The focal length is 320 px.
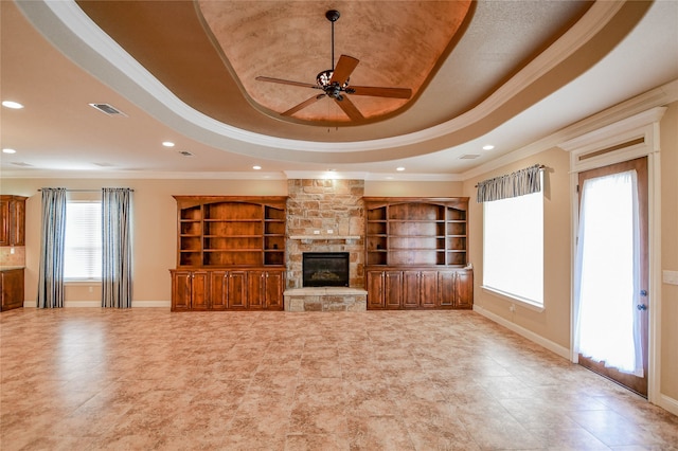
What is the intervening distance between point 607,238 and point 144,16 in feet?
15.8

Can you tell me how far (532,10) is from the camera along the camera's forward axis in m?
2.35

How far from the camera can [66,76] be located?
2.68 meters

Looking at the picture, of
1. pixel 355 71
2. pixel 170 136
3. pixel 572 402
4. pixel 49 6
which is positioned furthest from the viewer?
pixel 170 136

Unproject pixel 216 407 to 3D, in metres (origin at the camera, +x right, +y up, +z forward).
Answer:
(-1.12, -1.66, 2.95)

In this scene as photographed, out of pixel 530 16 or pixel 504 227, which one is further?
pixel 504 227

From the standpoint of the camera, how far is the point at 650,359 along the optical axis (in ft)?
9.84

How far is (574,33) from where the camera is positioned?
2.52 metres

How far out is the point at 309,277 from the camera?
275 inches

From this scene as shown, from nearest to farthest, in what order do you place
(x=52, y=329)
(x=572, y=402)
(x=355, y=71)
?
(x=572, y=402), (x=355, y=71), (x=52, y=329)

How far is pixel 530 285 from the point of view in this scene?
4.90m

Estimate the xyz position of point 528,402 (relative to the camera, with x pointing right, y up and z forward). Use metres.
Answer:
(1.77, -1.66, 3.01)

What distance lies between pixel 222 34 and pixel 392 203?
193 inches

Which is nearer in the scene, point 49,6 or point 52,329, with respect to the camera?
point 49,6

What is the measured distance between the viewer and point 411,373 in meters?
3.65

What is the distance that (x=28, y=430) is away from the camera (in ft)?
8.57

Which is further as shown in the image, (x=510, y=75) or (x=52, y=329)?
(x=52, y=329)

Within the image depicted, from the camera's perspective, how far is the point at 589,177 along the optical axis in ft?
12.2

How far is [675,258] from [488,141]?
2403mm

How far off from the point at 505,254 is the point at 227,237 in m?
5.52

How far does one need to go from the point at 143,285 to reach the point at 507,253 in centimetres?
733

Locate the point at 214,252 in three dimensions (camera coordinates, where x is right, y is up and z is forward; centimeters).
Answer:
(-274, -59, 709)

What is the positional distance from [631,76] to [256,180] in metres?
6.19
